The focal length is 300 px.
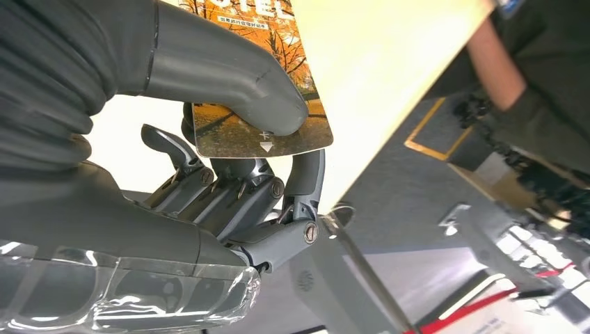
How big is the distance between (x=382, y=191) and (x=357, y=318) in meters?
1.225

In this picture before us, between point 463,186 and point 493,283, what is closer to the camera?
point 463,186

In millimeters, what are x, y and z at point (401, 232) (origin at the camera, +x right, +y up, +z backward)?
(1004, -574, -2801)

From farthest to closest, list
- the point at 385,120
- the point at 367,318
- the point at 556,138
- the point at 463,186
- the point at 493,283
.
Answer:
the point at 493,283
the point at 463,186
the point at 367,318
the point at 556,138
the point at 385,120

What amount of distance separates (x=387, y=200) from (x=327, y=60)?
2113 mm

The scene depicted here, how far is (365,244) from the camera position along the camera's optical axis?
2652mm

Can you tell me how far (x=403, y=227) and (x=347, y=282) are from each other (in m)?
1.690

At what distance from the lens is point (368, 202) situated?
2220 millimetres

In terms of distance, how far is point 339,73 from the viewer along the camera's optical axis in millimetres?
374

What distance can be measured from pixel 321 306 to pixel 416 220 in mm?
1883

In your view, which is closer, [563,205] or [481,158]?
[563,205]

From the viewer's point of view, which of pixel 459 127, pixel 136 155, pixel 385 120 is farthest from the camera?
pixel 459 127

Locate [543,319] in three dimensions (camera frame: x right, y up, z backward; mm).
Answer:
(4005, -2391, -4787)

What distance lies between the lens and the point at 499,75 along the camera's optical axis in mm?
630

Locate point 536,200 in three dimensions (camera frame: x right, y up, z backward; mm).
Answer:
(1394, -173, -1712)

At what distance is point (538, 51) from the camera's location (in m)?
0.586

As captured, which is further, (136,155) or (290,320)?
(290,320)

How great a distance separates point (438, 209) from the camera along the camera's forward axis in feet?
9.281

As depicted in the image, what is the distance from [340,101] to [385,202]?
2.065m

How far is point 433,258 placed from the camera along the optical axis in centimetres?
367.9

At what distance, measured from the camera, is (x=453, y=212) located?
303.1 centimetres

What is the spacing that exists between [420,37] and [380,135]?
15.4 centimetres

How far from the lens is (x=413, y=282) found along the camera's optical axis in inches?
156.89
